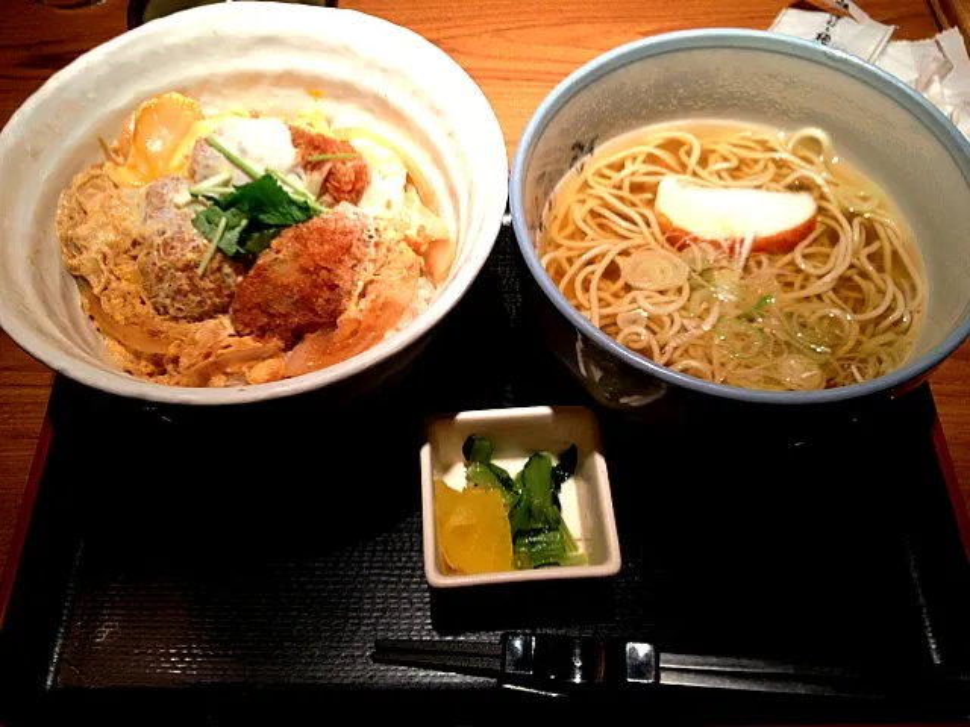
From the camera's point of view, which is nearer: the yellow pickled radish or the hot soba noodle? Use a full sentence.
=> Between the hot soba noodle and the yellow pickled radish, the nearer to the camera turns out to be the yellow pickled radish.
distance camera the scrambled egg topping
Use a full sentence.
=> The scrambled egg topping has a depth from the camera of 40 cm.
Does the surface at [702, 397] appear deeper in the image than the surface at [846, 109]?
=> no
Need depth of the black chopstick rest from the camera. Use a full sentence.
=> The distance between the lens and the black chopstick rest is 36 cm.
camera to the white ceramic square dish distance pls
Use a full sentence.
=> Seen from the camera, the white ceramic square dish lies at a depth of 41 cm.
